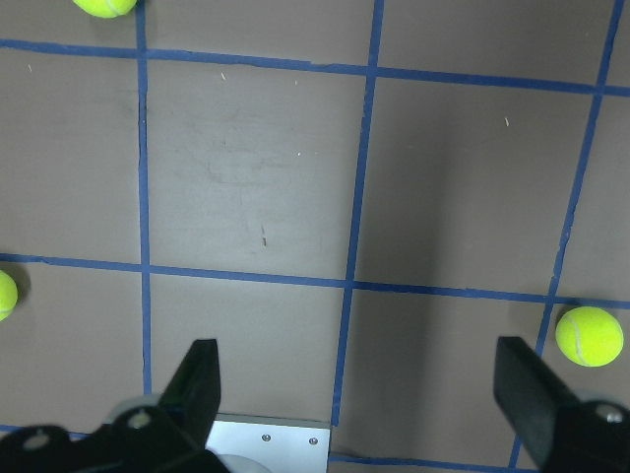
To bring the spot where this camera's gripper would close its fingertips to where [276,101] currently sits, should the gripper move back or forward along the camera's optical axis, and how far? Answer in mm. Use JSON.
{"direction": "forward", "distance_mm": 320}

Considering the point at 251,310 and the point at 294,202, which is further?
the point at 251,310

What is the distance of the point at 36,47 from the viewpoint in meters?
0.466

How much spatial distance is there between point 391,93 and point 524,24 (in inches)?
5.74

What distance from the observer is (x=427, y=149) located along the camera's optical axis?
49.1 cm

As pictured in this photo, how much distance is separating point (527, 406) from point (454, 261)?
0.414 metres

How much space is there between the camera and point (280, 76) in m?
0.472

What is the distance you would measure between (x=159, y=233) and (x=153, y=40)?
20.1cm

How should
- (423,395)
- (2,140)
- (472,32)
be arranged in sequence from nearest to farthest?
(472,32)
(2,140)
(423,395)

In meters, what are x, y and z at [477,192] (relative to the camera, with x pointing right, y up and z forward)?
(0.169, 0.046, 0.503)

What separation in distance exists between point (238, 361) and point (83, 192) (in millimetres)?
262

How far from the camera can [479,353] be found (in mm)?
555

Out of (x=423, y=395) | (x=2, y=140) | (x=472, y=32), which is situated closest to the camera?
(x=472, y=32)

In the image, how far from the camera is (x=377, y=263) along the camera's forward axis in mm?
525

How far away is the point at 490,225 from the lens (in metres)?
0.513

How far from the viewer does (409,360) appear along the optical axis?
557 mm

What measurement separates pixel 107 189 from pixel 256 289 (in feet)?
0.646

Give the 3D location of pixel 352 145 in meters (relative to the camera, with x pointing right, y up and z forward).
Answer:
(0.032, 0.095, 0.490)

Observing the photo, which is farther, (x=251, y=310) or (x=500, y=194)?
(x=251, y=310)

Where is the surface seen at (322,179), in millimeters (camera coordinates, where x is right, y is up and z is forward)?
(-1, 60, 500)

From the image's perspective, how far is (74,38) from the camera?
18.26 inches

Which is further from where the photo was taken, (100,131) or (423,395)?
(423,395)

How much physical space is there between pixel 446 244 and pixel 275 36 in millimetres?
287

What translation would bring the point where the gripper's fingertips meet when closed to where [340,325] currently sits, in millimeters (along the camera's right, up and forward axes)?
(9, -69, 387)

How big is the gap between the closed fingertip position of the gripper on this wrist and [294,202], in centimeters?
35.9

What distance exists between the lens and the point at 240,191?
0.504 m

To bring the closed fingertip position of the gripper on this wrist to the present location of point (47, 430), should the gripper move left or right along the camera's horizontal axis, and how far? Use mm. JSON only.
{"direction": "left", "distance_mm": 69}
